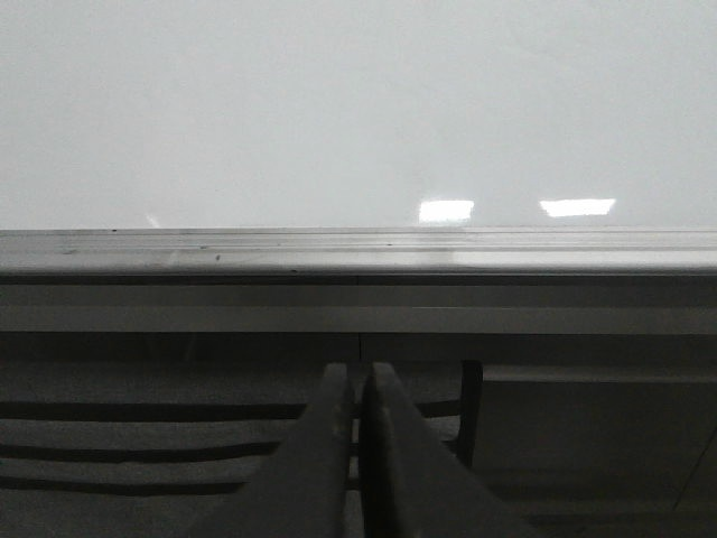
- What's the range from the camera to pixel [316, 181] in cm?
- 25.5 centimeters.
- What's the z-distance of pixel [633, 191] from the camera in cm?
- 24.4 centimeters.
- Please report the distance between the lens and pixel [453, 52]. Use cm.
- 24.8 centimeters.
- Estimate the distance from the camera to pixel [143, 224]. Use cm.
- 26.1 centimeters.
